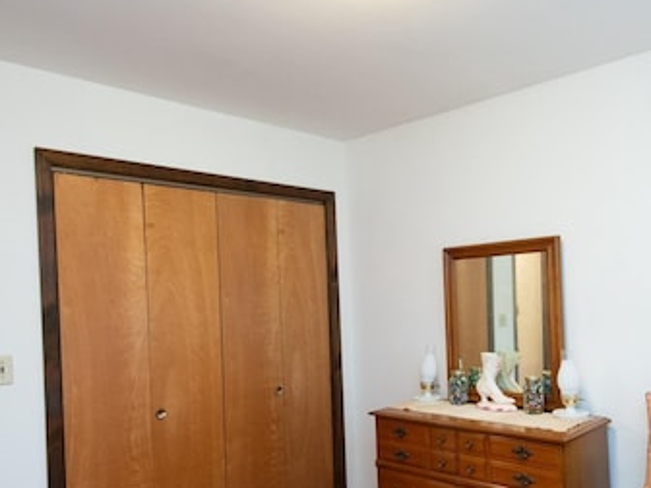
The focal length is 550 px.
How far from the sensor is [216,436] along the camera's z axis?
2843mm

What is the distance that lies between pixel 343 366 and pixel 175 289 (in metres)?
1.20

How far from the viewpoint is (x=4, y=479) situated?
2266 mm

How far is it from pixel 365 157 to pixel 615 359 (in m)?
1.90

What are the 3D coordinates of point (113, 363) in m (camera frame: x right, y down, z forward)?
(-0.92, 0.54, 2.58)

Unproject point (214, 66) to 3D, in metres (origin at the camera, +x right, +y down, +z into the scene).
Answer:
(-0.44, -0.73, 2.47)

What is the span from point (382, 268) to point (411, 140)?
0.77 m

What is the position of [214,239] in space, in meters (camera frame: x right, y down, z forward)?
(-0.55, -0.01, 2.97)

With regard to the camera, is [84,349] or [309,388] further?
[309,388]

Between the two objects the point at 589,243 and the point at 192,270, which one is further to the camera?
the point at 192,270

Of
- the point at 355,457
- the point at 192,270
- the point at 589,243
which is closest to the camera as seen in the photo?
the point at 589,243

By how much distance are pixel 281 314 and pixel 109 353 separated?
954mm

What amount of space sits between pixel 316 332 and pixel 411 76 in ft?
5.24

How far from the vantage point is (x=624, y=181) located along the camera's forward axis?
2278 mm

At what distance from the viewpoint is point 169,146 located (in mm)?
2880

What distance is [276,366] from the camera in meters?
3.14

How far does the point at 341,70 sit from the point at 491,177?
923 millimetres

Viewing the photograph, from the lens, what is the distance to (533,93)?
262cm

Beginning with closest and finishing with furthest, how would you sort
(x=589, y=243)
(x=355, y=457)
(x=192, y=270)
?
(x=589, y=243)
(x=192, y=270)
(x=355, y=457)

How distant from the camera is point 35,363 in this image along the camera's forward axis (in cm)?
239

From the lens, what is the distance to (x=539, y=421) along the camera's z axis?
223cm

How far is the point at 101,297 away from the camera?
2.58m
